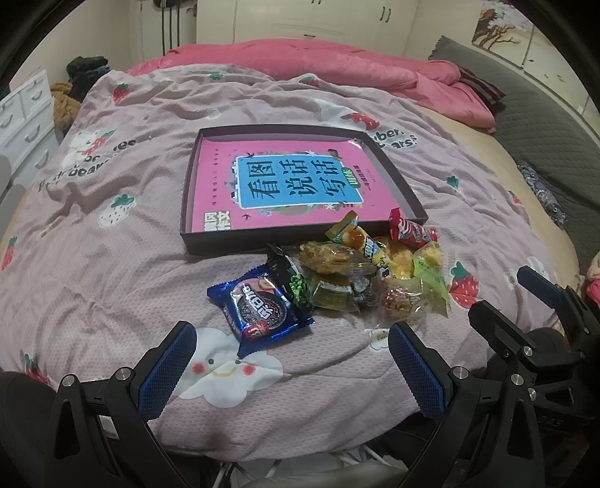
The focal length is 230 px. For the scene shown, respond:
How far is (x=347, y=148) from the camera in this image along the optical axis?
38.8 cm

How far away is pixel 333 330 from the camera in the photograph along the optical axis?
21.2 centimetres

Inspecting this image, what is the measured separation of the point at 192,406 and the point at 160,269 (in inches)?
5.41

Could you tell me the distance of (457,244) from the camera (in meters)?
0.28

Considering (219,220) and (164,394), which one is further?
(219,220)

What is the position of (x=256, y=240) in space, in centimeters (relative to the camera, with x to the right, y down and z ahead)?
(-3.9, -1.7, 23.4)

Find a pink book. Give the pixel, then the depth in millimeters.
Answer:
(293,180), 314 millimeters

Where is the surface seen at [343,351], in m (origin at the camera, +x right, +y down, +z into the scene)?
(0.045, 0.088, 0.199)

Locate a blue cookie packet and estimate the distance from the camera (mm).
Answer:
[259,308], 194 mm

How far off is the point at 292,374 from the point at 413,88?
1173 millimetres

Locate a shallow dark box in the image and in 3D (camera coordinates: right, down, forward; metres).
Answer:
(210, 240), at (-0.084, -0.016, 0.220)

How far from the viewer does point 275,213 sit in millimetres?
276

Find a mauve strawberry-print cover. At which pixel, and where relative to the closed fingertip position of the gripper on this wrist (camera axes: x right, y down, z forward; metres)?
[113,263], offset (-0.202, -0.028, 0.068)

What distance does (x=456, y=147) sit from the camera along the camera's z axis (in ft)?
1.53

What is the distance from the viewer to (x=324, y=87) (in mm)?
511

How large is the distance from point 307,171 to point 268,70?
509 millimetres

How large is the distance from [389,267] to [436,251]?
0.09 metres

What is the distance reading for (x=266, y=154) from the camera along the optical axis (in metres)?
0.34

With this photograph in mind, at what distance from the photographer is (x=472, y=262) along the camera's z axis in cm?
27.3

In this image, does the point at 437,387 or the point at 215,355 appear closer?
the point at 437,387

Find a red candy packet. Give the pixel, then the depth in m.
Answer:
(409,229), 0.241 m

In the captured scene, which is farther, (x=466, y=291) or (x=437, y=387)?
(x=466, y=291)
